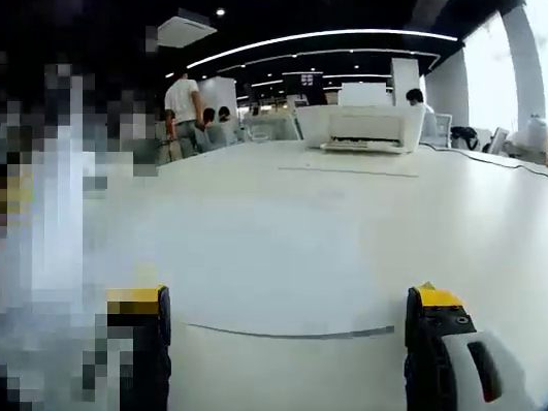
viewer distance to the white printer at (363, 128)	636 millimetres
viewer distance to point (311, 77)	2716 millimetres
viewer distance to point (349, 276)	139 millimetres
